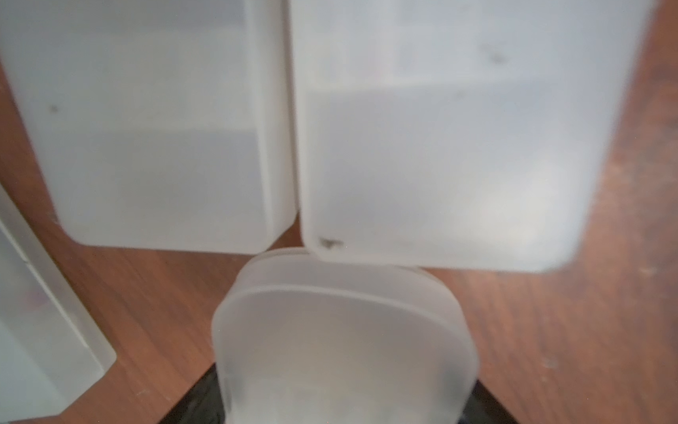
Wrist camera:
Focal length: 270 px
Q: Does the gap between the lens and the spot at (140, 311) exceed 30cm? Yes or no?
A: No.
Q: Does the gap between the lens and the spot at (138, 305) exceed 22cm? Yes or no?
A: No.
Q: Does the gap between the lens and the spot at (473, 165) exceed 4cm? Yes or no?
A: Yes.
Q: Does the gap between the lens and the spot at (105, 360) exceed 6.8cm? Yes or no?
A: Yes.
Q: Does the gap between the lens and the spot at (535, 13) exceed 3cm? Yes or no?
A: Yes.
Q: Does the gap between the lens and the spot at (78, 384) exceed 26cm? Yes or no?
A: No.
